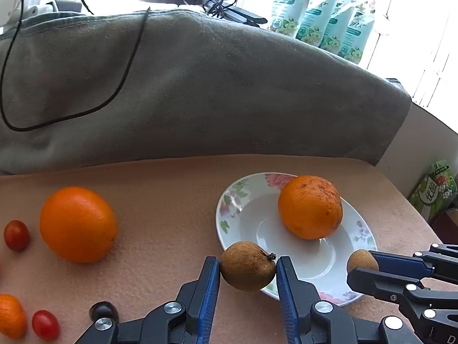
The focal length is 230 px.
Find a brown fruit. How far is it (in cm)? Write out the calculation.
Position in the image: (248, 265)
Edges: (235, 287), (259, 246)
Span in the image = √((259 − 235)² + (287 − 246)²) = 48 px
Physical span ≈ 2.5 cm
Distance from the camera = focal length × physical span ÷ span in the image = 230 × 2.5 ÷ 48 = 12.0 cm
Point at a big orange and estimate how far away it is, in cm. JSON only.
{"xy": [78, 224], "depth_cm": 14.4}
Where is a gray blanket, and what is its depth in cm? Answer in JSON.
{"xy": [215, 91], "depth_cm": 23.2}
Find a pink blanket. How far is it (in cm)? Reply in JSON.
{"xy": [162, 194], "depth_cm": 25.1}
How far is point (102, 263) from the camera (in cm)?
17.3
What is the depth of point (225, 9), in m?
0.260
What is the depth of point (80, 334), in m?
0.123
